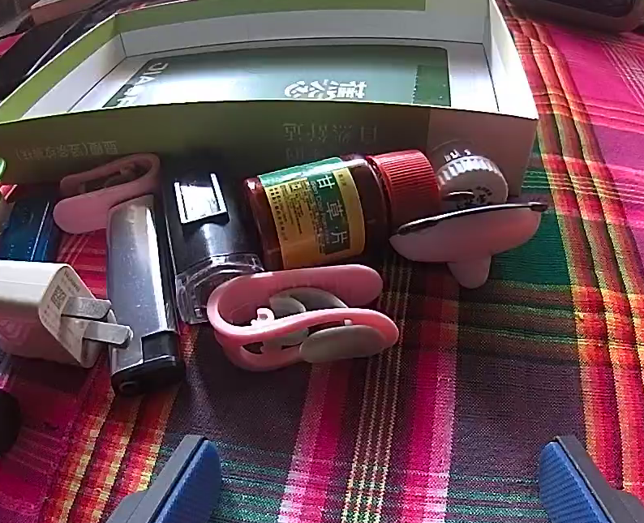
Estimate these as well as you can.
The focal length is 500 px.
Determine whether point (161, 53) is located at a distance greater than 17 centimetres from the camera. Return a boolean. True
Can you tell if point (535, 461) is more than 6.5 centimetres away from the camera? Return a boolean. True
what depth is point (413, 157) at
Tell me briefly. It's roughly 15.2 centimetres from the lens.
